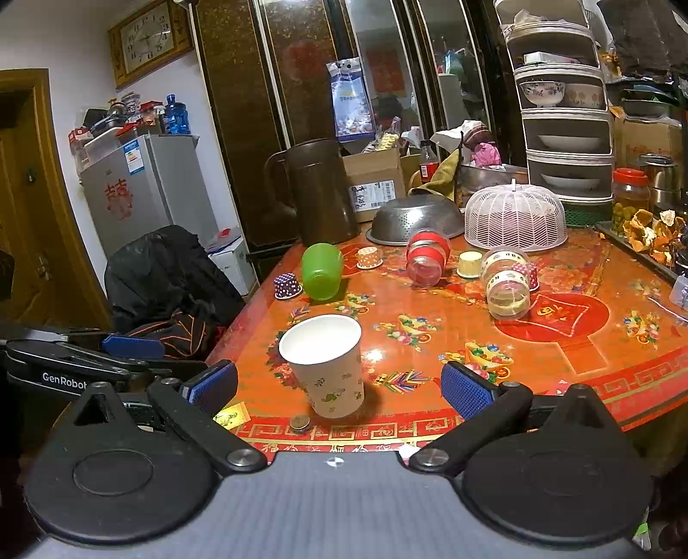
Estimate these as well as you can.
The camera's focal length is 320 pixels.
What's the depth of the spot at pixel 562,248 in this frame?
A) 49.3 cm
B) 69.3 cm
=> A
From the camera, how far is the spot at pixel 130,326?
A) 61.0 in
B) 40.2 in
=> B
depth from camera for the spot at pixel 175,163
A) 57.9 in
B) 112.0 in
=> A
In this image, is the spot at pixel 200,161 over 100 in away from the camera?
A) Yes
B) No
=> B
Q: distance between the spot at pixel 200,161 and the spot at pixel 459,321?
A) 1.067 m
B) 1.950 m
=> B
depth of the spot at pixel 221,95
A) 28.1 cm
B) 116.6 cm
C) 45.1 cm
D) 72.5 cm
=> B
